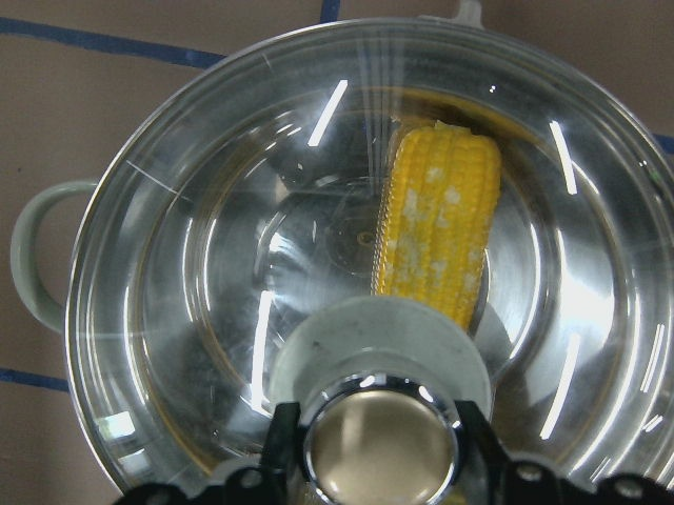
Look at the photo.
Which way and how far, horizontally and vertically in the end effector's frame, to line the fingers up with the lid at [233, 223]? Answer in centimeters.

Move the gripper 7.1 cm to the left and 6.4 cm up.

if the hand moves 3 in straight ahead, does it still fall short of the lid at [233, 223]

Yes.

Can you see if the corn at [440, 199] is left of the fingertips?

No.

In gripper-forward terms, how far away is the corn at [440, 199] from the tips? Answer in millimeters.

62 mm more.

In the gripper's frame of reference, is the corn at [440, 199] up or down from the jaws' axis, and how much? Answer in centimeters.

It's 7.7 cm up in the gripper's frame.

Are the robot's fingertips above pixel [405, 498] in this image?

Yes.

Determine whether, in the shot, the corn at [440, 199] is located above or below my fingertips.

In the shot, the corn at [440, 199] is above the fingertips.

